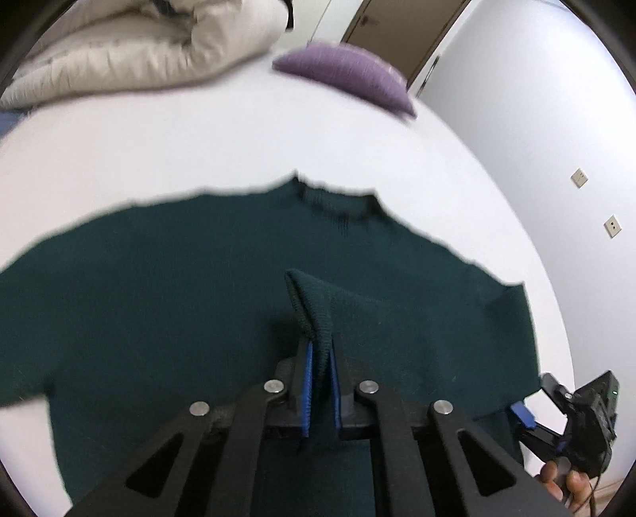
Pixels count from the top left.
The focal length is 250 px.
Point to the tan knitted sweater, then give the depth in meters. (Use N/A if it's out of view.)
N/A
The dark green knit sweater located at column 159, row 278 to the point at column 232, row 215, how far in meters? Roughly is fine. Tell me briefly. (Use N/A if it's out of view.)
Roughly 0.08 metres.
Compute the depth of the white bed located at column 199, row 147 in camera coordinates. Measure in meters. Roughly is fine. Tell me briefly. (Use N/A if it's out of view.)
Around 0.22 metres.
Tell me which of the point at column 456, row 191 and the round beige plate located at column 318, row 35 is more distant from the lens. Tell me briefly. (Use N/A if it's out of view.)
N/A
